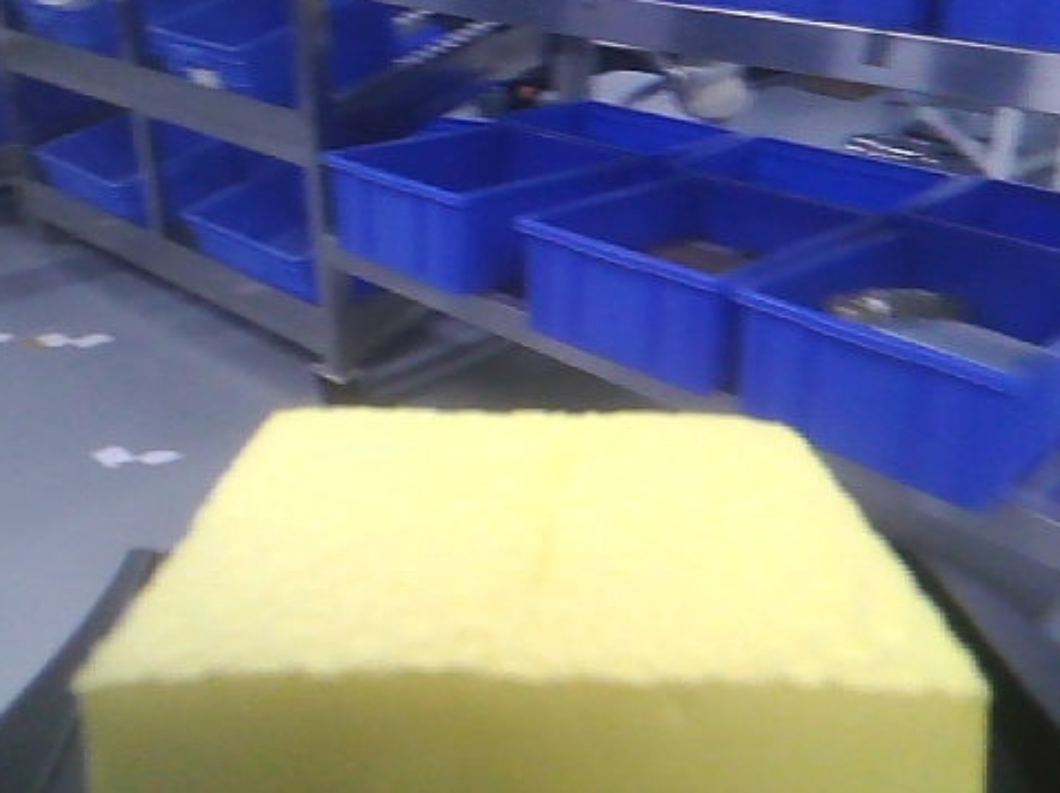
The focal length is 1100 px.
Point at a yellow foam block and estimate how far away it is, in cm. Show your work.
Location: (525, 583)
Edge pixels: (96, 649), (967, 649)
Span in pixels = 967 − 96 = 871 px
Actual span ≈ 6.1 cm
Distance from the camera = focal length × actual span / span in pixels = 1100 × 6.1 / 871 = 7.7 cm
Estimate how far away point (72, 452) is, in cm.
197.4
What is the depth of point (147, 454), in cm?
196.6
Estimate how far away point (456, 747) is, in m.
0.072
